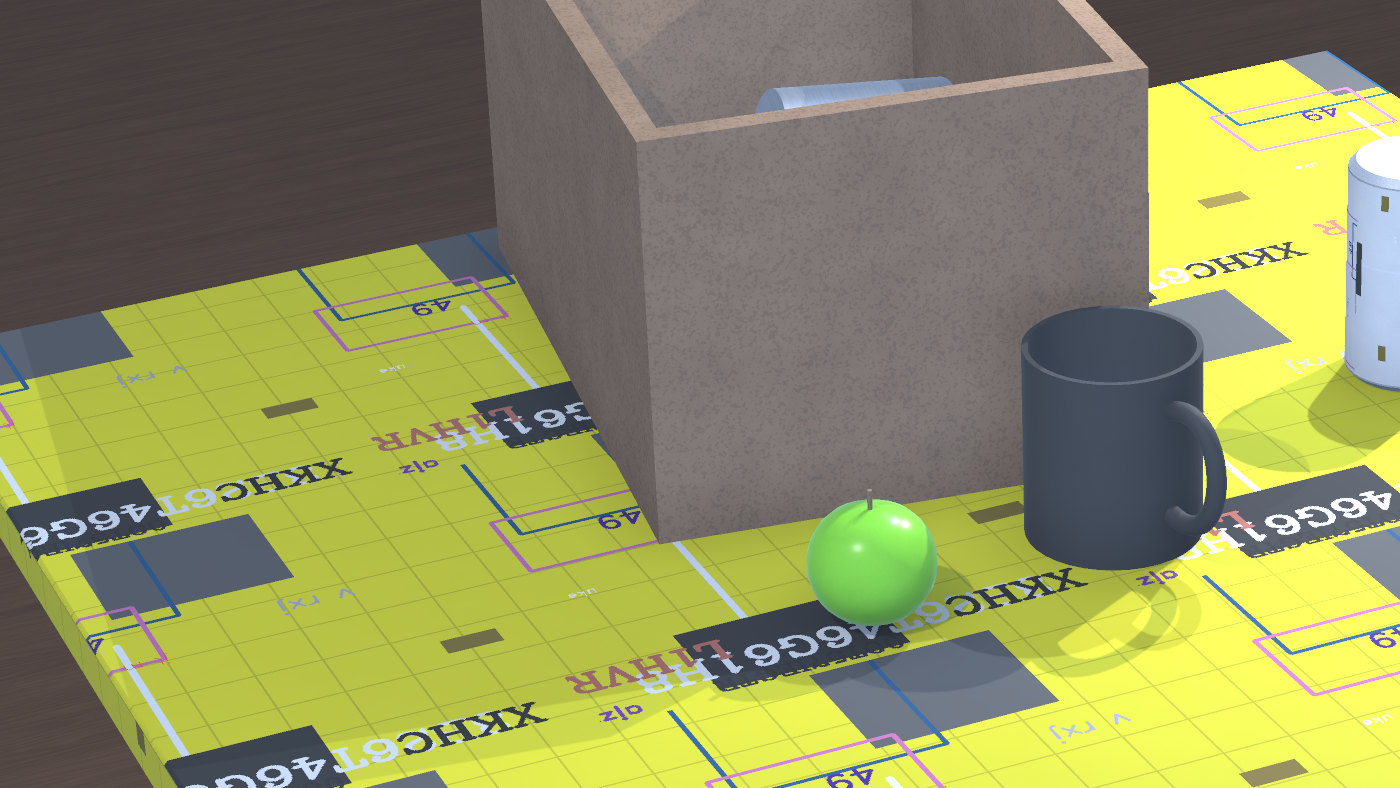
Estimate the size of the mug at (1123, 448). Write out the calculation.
Actual span ≈ 13.5 cm
Endpoints: (1121, 306), (1126, 569)
Span in the image = √((1126 - 1121)² + (569 - 306)²) = 263 px
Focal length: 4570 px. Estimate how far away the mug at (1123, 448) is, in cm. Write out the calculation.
Distance from the camera = focal length · actual span / span in the image = 4570 · 13.5 / 263 = 234.6 cm
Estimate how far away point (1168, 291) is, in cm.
253.4
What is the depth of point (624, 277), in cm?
227.9
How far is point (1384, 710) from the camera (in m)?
2.119
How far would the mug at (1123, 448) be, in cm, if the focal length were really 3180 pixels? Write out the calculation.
Distance from the camera = focal length · actual span / span in the image = 3180 · 13.5 / 263 = 163.2 cm
